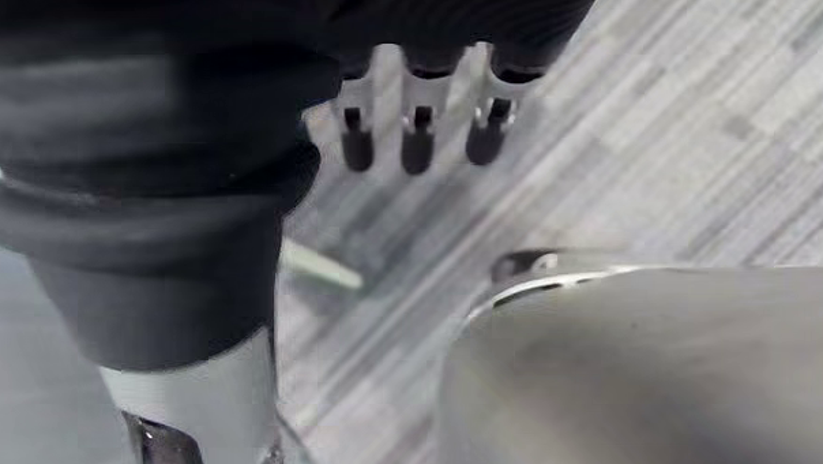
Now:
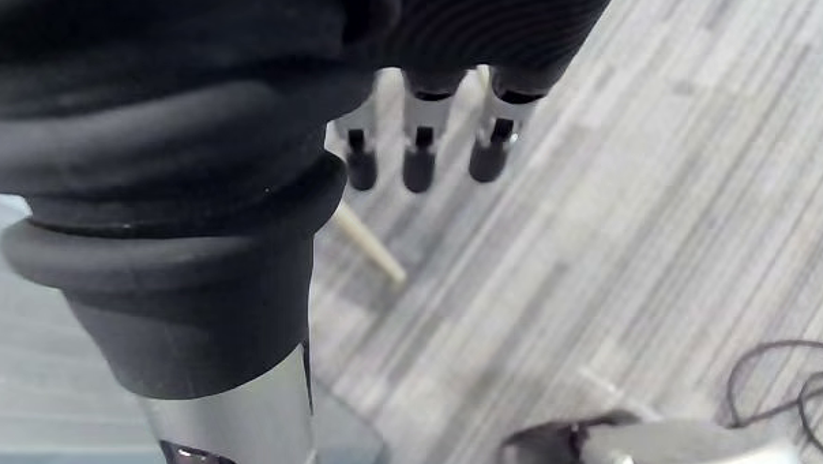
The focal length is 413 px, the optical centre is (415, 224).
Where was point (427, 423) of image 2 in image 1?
[361, 451]
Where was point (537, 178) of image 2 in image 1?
[533, 200]
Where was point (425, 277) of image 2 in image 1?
[383, 290]
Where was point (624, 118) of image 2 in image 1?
[655, 148]
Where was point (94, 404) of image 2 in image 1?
out of view
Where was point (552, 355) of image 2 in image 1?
hidden
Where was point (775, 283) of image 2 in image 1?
hidden
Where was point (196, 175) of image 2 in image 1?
on the gripper
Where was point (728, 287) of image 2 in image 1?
hidden
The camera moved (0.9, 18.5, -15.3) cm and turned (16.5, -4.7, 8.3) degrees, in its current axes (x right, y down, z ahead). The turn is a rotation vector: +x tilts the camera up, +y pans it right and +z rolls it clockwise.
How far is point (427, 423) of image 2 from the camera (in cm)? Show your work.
Match in image 1: (361, 451)
Lens distortion: small
Without the rotation = (361, 451) rotated by (-16.5, 4.7, -8.3) degrees = (438, 644)
Parallax in y = 644 - 423 = 221 px
Pixels from centre = 644 - 224 = 420 px
Depth = (focal length · move down - pixels from centre · move ahead) / parallax = (413 · 18.5 - 420 · (-15.3)) / 221 = (7640.5 - (-6426)) / 221 = 14066.5 / 221 = 63.6 cm
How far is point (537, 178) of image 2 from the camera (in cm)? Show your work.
Match in image 1: (533, 200)
Lens distortion: small
Without the rotation = (533, 200) rotated by (-16.5, 4.7, -8.3) degrees = (577, 301)
Parallax in y = 301 - 178 = 123 px
Pixels from centre = 301 - 224 = 77 px
Depth = (focal length · move down - pixels from centre · move ahead) / parallax = (413 · 18.5 - 77 · (-15.3)) / 123 = (7640.5 - (-1178.1)) / 123 = 8818.6 / 123 = 71.7 cm
